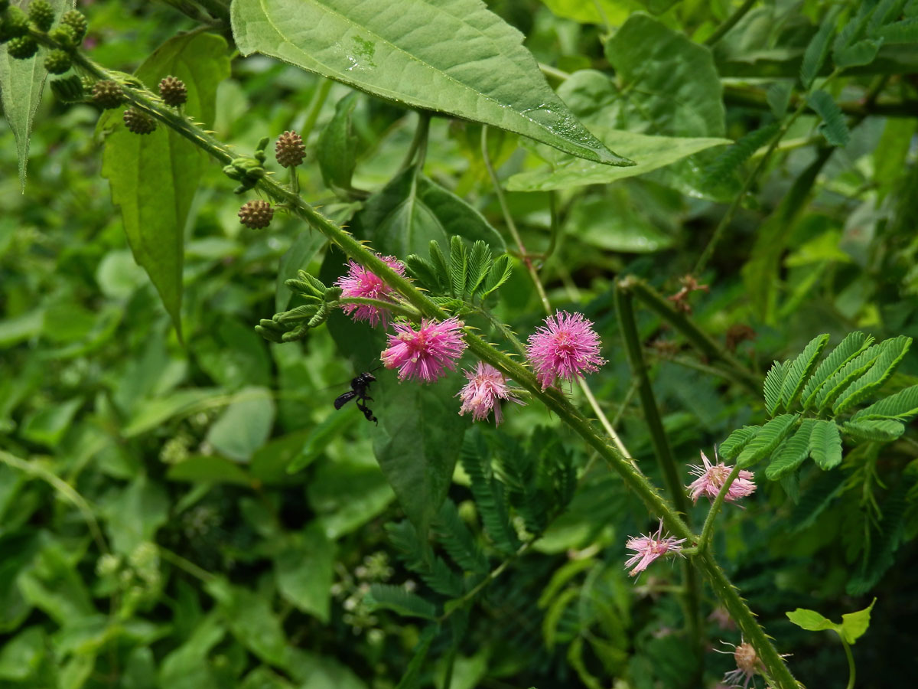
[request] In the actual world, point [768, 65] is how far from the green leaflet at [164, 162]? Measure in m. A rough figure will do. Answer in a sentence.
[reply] Point [768, 65] and the green leaflet at [164, 162] are 0.19 metres apart.
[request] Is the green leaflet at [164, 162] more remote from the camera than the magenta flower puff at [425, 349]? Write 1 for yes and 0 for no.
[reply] 1
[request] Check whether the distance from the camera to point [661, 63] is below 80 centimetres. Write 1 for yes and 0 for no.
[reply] 1
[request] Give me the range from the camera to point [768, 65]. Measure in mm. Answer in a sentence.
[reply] The camera sees point [768, 65] at a depth of 389 millimetres.
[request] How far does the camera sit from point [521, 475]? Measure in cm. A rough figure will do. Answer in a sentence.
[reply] The range from the camera to point [521, 475] is 34 centimetres.
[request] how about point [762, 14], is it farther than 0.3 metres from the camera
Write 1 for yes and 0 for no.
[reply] 1
